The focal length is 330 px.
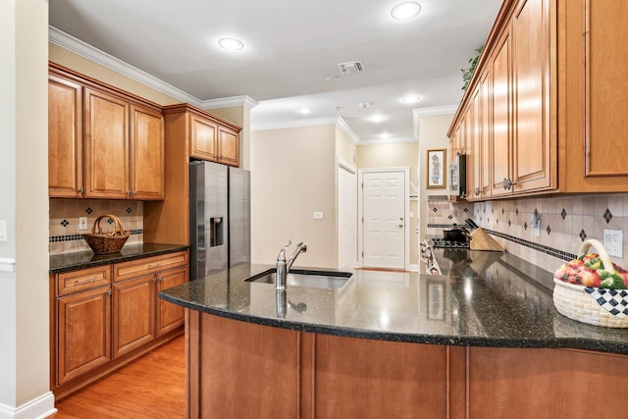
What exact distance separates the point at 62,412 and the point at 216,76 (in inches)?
120

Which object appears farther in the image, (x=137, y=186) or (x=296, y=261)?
(x=296, y=261)

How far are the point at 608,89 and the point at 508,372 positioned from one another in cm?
95

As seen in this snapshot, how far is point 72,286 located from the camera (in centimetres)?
219

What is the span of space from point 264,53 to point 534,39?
2.26m

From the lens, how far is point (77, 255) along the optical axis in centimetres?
261

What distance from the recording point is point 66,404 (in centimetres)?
215

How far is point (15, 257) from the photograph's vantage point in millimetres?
1876

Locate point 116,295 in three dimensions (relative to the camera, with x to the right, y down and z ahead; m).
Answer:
(-1.50, 0.66, 2.50)

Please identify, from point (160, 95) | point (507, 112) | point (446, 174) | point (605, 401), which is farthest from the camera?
point (446, 174)

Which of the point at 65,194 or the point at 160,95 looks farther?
the point at 160,95

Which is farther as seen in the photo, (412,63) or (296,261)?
(296,261)

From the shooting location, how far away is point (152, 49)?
9.40 feet

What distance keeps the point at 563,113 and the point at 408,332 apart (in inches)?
34.8

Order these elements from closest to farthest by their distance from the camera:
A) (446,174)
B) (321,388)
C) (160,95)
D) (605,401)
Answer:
(605,401)
(321,388)
(160,95)
(446,174)

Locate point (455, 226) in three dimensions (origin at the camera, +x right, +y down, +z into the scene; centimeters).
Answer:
(162, 19, 375)

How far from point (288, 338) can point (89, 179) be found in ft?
7.46

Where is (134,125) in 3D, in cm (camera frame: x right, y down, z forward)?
(-166, -78, 304)

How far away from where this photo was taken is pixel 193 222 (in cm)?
331

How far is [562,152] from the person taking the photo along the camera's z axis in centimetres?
110

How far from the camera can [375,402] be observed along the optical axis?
3.86ft

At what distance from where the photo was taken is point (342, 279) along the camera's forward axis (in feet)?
6.13

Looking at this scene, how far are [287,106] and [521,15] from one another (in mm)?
3428
